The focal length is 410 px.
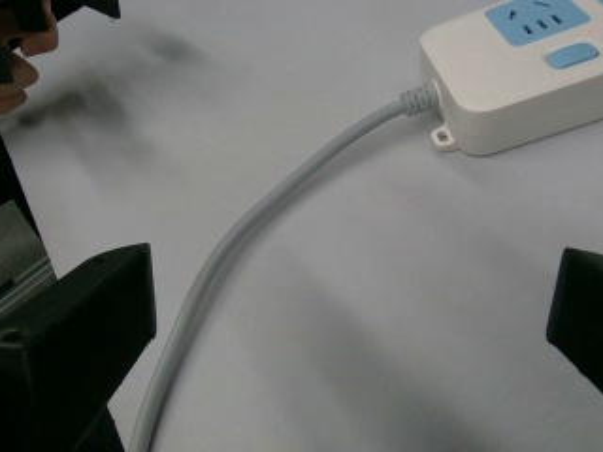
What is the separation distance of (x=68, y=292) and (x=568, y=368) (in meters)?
0.143

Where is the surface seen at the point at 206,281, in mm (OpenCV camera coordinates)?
(-45, 26, 195)

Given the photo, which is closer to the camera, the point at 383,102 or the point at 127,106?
the point at 383,102

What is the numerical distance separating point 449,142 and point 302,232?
0.081 m

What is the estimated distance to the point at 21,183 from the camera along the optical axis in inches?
12.01

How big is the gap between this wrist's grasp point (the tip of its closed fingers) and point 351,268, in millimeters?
66

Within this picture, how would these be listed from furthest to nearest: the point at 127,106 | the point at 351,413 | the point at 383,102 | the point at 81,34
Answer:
the point at 81,34 → the point at 127,106 → the point at 383,102 → the point at 351,413

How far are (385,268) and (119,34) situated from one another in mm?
378

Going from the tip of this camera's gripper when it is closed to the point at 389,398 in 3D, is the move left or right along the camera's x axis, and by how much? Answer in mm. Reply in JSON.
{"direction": "right", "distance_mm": 20}

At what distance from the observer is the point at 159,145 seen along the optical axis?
274 mm

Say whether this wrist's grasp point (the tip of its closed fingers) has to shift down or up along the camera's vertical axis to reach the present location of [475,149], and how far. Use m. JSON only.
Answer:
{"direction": "up", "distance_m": 0.041}

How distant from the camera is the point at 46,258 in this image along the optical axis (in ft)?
4.089

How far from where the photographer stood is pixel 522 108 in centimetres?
16.4

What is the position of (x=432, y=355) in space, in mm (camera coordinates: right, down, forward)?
(47, 46, 146)

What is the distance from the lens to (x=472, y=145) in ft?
0.596

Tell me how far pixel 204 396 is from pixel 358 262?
3.31 inches

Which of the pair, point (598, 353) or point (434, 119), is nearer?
point (598, 353)

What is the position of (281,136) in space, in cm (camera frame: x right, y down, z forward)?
(-1.1, -5.2, 23.9)

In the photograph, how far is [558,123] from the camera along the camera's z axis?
173 millimetres

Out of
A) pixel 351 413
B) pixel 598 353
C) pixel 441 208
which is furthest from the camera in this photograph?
pixel 441 208

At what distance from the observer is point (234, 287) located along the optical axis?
0.191 metres

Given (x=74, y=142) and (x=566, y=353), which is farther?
(x=74, y=142)

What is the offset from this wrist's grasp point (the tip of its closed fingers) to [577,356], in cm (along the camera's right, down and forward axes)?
(4.7, 2.1, -2.8)

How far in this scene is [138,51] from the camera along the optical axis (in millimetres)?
369

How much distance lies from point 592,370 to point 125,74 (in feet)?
1.237

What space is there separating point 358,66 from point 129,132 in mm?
169

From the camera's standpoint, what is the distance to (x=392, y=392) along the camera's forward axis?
0.143m
